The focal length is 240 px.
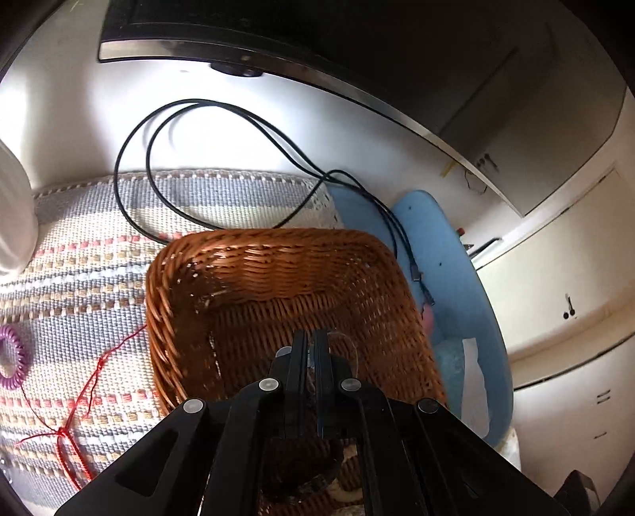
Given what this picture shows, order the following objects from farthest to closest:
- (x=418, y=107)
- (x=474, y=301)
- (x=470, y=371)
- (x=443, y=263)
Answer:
1. (x=443, y=263)
2. (x=474, y=301)
3. (x=470, y=371)
4. (x=418, y=107)

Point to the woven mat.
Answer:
(79,257)

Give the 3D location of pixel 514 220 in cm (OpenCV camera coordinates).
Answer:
(129.1, -32.4, 113.8)

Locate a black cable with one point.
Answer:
(156, 130)

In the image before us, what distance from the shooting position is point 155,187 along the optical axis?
173 mm

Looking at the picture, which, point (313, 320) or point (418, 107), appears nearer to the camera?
point (418, 107)

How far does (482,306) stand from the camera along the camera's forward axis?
0.262 metres

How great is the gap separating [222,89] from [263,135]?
0.072m

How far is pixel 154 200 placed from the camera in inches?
7.26

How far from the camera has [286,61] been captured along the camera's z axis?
73 millimetres

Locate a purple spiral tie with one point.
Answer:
(12, 357)

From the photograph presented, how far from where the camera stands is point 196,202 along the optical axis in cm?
20.7

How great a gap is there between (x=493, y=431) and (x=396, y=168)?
0.440 m

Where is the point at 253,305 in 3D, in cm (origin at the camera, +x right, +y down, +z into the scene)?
(-4.6, 2.6, 18.5)

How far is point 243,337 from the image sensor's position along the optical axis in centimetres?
16.9

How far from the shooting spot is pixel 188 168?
0.218 m

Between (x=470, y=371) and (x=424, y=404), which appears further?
(x=470, y=371)

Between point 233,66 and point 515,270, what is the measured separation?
233.3 cm

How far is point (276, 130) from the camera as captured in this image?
0.223 m

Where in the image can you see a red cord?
[79, 401]

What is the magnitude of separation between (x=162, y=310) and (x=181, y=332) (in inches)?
0.63
